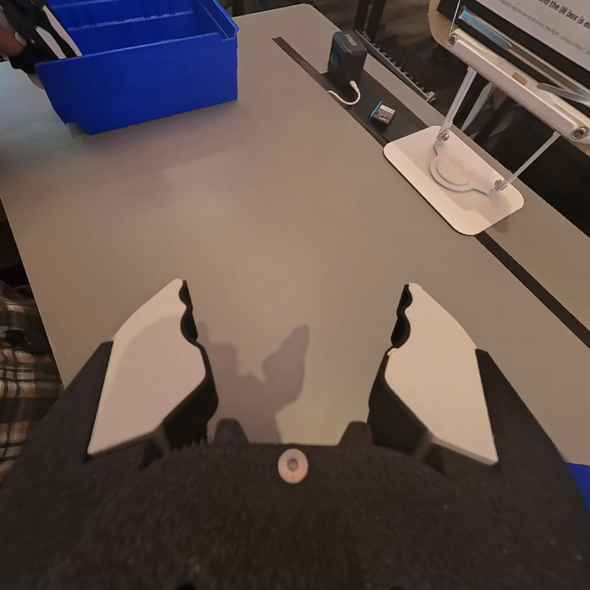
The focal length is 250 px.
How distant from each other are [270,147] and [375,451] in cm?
48.3

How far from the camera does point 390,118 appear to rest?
47.5 centimetres

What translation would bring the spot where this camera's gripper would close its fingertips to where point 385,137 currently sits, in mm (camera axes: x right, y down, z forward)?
(171, -289, 326)

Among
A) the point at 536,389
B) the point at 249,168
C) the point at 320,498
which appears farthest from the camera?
the point at 249,168

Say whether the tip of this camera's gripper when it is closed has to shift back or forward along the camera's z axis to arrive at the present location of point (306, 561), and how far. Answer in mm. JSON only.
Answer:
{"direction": "back", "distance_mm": 105}

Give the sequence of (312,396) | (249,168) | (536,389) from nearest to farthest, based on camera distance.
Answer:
(312,396) < (536,389) < (249,168)

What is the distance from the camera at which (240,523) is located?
0.042 metres

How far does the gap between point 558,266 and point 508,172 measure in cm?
20.0

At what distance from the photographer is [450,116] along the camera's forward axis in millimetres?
415

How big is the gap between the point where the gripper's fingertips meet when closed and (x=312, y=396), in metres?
0.193

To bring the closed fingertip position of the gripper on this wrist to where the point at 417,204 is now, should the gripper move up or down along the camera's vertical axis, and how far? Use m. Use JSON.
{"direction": "up", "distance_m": 0.141}

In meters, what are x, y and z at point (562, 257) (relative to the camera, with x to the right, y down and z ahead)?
(0.428, -0.060, 0.395)

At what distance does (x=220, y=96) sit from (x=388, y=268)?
43.3 cm

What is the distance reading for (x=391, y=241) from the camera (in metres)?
0.380

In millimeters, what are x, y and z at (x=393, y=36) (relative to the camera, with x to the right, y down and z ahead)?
(840, -2201, 2105)

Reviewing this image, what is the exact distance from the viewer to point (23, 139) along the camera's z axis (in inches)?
15.43

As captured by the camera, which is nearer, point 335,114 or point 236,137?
point 236,137

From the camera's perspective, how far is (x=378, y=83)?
1.757ft

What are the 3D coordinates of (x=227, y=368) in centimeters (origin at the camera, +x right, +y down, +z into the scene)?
(-7.9, 8.6, 29.0)

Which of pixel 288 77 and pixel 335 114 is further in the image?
pixel 288 77

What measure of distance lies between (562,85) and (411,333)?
0.386 m

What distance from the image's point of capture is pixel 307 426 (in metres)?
0.275

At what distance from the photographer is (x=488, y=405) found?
65mm

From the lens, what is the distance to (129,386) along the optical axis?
0.068 m

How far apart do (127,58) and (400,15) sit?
10.432 ft
